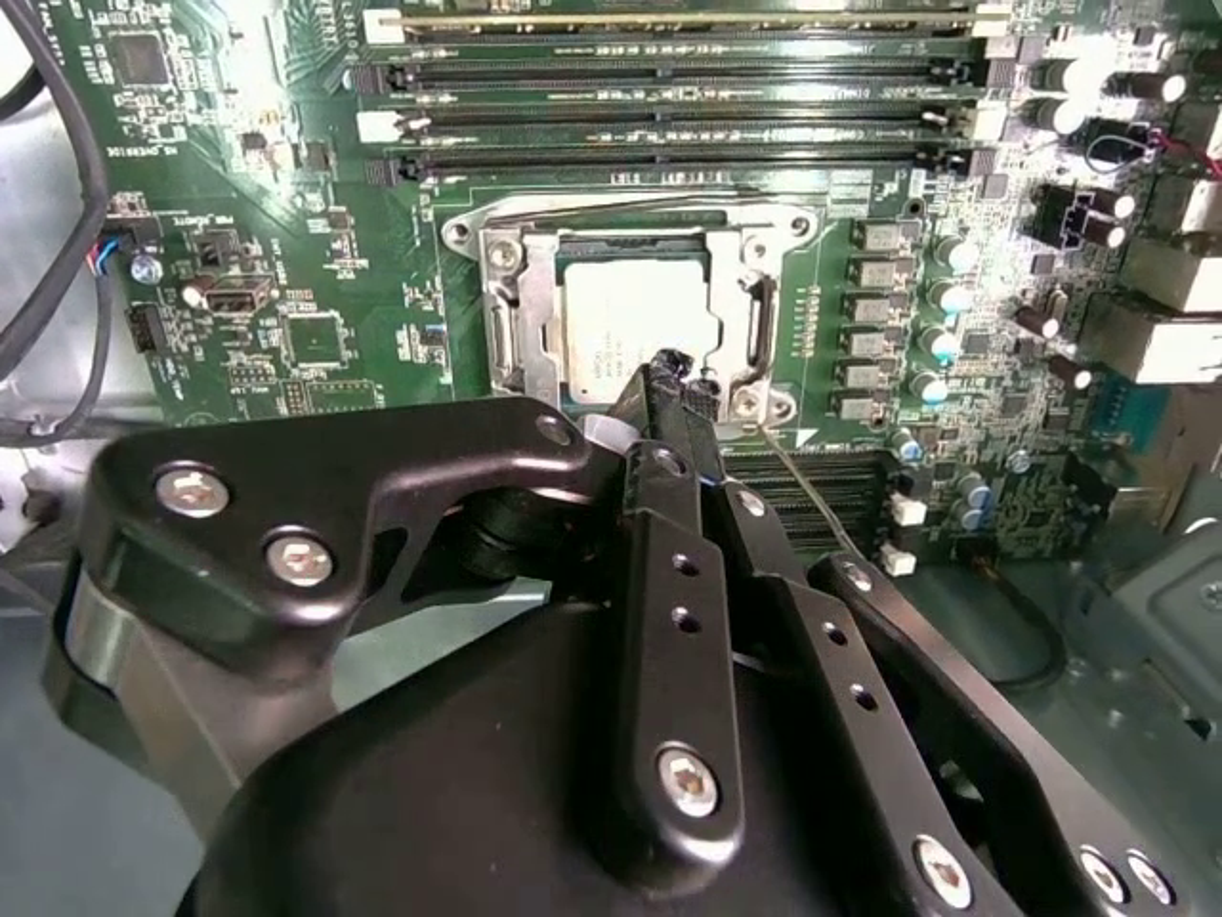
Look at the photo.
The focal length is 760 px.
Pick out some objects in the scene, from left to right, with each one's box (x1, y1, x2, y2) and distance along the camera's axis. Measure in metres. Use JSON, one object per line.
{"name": "black cable", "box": [0, 273, 113, 449], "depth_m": 0.177}
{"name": "green motherboard", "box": [38, 0, 1212, 556], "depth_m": 0.202}
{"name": "cylindrical capacitor", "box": [179, 275, 216, 308], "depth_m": 0.199}
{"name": "cylindrical capacitor", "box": [890, 428, 924, 464], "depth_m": 0.234}
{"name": "cylindrical capacitor", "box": [911, 371, 949, 407], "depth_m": 0.224}
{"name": "cylindrical capacitor", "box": [918, 325, 960, 365], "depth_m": 0.217}
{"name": "cylindrical capacitor", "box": [928, 279, 974, 315], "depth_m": 0.211}
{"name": "cylindrical capacitor", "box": [934, 237, 981, 275], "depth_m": 0.206}
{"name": "cylindrical capacitor", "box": [951, 501, 985, 531], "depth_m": 0.247}
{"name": "cylindrical capacitor", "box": [957, 472, 993, 508], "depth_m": 0.244}
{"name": "black cable", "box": [972, 560, 1069, 693], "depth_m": 0.215}
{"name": "cylindrical capacitor", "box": [1014, 306, 1060, 340], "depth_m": 0.218}
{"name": "cylindrical capacitor", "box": [1033, 99, 1088, 136], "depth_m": 0.190}
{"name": "cylindrical capacitor", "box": [1037, 57, 1107, 96], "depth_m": 0.187}
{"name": "cylindrical capacitor", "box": [1048, 353, 1092, 392], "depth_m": 0.221}
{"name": "cylindrical capacitor", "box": [1083, 216, 1127, 248], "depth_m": 0.201}
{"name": "cylindrical capacitor", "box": [1090, 187, 1136, 220], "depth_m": 0.198}
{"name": "cylindrical capacitor", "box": [1107, 73, 1188, 103], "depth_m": 0.189}

